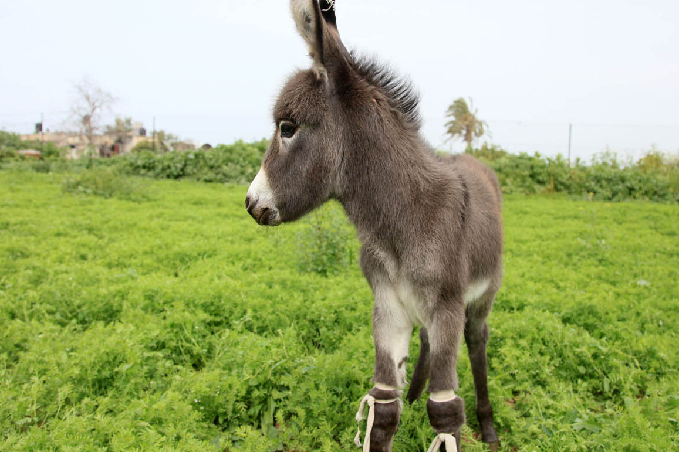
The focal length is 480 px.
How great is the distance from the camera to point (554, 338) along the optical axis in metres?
4.68

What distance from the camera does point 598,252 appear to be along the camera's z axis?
322 inches

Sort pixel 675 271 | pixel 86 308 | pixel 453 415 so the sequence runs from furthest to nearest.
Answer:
pixel 675 271 > pixel 86 308 > pixel 453 415

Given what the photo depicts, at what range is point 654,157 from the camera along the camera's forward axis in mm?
18790

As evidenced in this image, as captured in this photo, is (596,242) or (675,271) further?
(596,242)

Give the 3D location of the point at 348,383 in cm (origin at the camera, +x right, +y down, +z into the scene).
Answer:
(8, 131, 408)

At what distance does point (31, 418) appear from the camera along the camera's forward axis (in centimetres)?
357

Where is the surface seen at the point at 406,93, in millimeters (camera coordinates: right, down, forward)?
(380, -752, 2706)

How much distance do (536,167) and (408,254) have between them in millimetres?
16844

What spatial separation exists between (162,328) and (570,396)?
12.4 feet

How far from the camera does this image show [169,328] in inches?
193

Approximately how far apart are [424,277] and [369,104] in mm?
949

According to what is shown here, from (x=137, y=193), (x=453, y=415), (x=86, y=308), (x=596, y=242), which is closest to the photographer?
(x=453, y=415)

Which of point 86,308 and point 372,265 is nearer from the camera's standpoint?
point 372,265

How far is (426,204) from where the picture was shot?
2589 mm

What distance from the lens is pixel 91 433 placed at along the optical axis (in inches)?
132

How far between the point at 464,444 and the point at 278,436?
1366 mm

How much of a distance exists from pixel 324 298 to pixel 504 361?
209cm

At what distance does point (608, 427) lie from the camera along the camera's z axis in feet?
11.2

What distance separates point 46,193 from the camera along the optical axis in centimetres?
1392

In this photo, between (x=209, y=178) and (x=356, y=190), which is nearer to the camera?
(x=356, y=190)

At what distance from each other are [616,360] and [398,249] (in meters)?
3.14

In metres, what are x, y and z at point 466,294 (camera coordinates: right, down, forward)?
(0.76, 0.41, 2.89)
